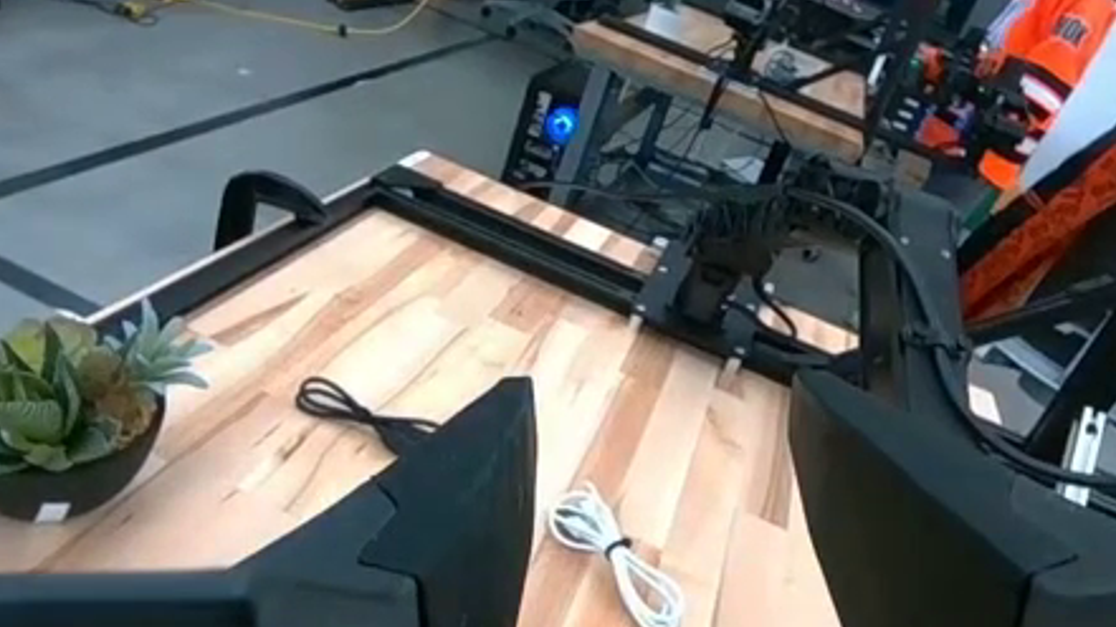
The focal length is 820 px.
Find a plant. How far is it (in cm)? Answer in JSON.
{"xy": [49, 408], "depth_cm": 39.0}
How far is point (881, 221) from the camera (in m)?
0.454
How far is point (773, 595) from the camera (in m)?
0.572
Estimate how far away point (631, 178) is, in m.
3.047
